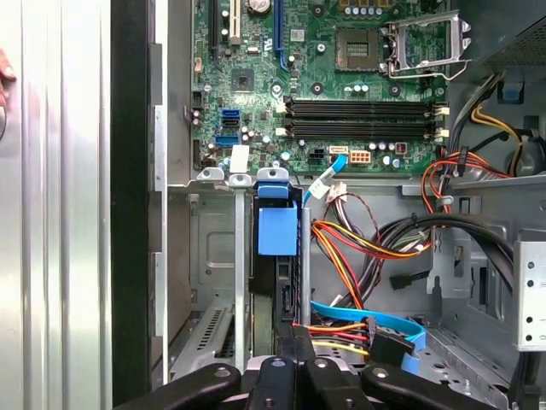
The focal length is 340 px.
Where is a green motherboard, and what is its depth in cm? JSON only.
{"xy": [291, 85], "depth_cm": 32.9}
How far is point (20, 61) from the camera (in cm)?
34.1
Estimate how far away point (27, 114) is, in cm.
34.3
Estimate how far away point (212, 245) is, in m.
0.347
